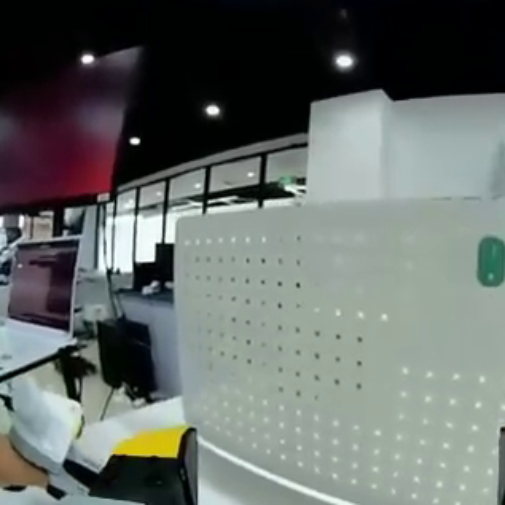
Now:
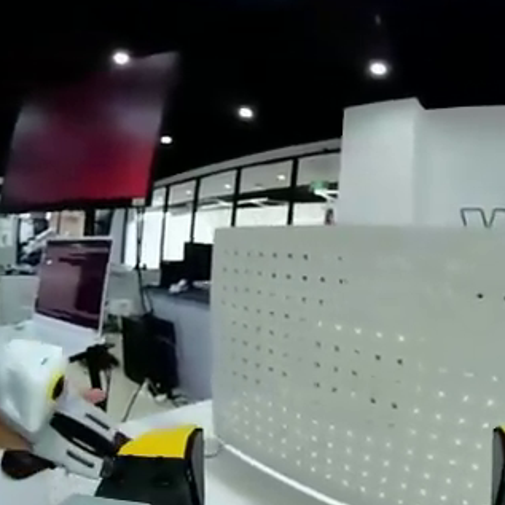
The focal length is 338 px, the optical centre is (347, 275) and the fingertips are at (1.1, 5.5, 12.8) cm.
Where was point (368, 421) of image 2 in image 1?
[336, 404]
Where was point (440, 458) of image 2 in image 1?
[409, 438]
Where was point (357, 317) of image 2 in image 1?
[325, 299]
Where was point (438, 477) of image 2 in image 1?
[409, 458]
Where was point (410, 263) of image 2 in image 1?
[368, 238]
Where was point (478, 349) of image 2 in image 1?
[440, 322]
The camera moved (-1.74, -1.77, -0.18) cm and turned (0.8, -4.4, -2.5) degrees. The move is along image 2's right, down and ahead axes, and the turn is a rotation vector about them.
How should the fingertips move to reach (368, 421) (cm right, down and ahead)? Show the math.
In image 1: (336, 404)
Lens distortion: too large to triangulate
Depth: about 36.1 cm
Right of the camera: about 2.4 cm
Down from the camera: about 16.8 cm
Offset = (right, down, depth) - fingertips = (2.4, 16.8, 36.1) - (1.1, 5.5, 12.8) = (1.3, 11.3, 23.3) cm
Between the fingers? no
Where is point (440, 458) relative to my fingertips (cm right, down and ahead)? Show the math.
In image 1: (409, 438)
Lens distortion: too large to triangulate
Depth: about 31.6 cm
Right of the camera: about 10.0 cm
Down from the camera: about 19.7 cm
Offset = (right, down, depth) - fingertips = (10.0, 19.7, 31.6) - (1.1, 5.5, 12.8) = (8.9, 14.2, 18.8) cm
Between the fingers? no
